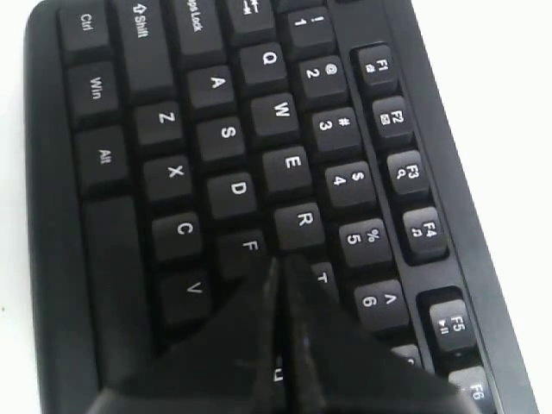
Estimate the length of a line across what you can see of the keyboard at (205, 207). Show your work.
True size ≈ 14.5 cm
Edges: (28, 207), (473, 207)
Size in pixels = 473 − 28 = 445 px
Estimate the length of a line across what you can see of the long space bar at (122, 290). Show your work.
True size ≈ 1.7 cm
Edges: (92, 293), (145, 288)
Size in pixels = √((145 − 92)² + (293 − 288)²) = 53 px
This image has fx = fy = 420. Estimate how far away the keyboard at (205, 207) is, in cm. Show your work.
Depth = focal length × true size / size in pixels = 420 × 14.5 / 445 = 13.7 cm
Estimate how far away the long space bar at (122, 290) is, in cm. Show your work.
Depth = focal length × true size / size in pixels = 420 × 1.7 / 53 = 13.5 cm
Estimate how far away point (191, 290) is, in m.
0.130
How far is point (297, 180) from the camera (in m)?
0.137
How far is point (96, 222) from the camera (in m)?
0.135
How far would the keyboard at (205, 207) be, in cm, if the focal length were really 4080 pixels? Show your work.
Depth = focal length × true size / size in pixels = 4080 × 14.5 / 445 = 132.9 cm
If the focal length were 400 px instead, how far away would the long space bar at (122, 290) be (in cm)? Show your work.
Depth = focal length × true size / size in pixels = 400 × 1.7 / 53 = 12.8 cm
